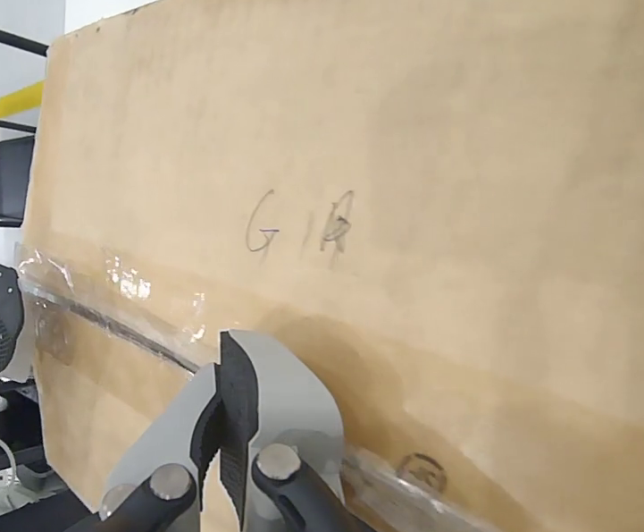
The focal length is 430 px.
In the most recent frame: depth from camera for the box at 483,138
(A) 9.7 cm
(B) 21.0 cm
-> (A)
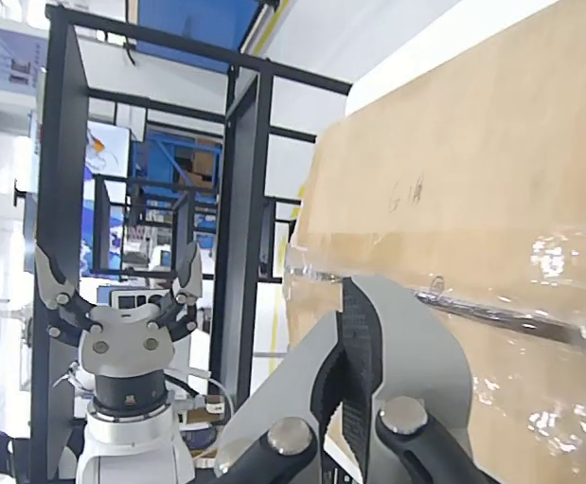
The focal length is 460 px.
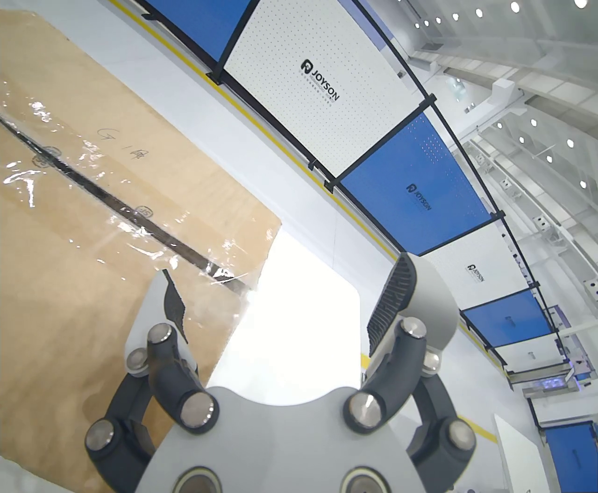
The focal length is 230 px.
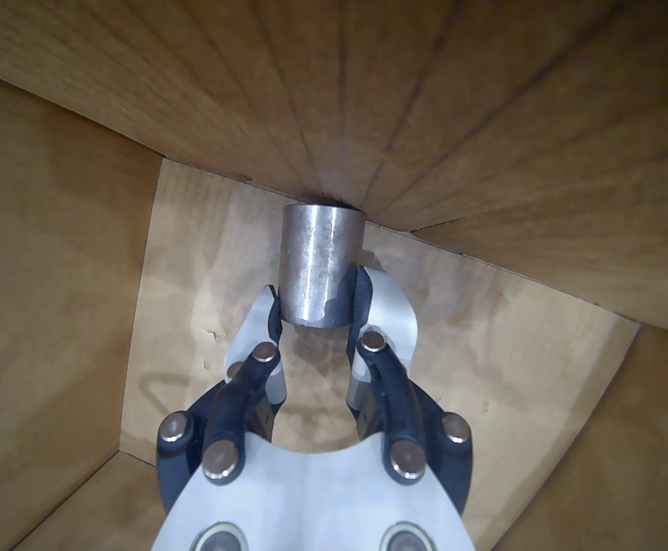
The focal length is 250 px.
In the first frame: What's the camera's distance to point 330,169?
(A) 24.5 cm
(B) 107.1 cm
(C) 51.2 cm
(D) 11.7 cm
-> (D)
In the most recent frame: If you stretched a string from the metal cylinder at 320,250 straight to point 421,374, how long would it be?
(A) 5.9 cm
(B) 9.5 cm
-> (B)
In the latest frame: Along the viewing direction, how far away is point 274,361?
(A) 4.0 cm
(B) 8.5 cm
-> (B)
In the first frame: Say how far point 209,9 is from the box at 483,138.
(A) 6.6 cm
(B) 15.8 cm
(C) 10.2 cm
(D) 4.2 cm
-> (C)
